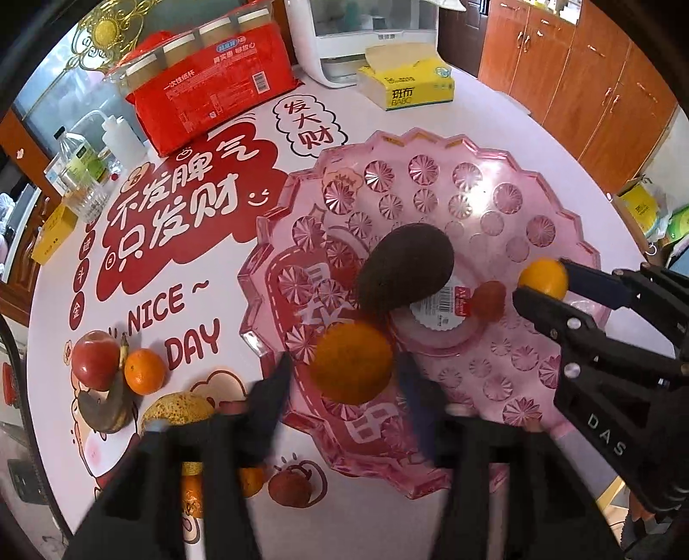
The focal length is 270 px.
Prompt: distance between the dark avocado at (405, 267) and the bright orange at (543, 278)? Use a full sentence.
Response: The dark avocado at (405, 267) and the bright orange at (543, 278) are 0.092 m apart.

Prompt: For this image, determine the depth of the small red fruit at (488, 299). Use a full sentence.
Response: Looking through the camera, the small red fruit at (488, 299) is about 0.181 m away.

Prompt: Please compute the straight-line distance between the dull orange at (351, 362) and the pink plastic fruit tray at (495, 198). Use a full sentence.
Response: The real-world distance between the dull orange at (351, 362) and the pink plastic fruit tray at (495, 198) is approximately 0.206 m.

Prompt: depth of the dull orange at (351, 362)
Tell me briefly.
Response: The dull orange at (351, 362) sits 0.100 m from the camera.

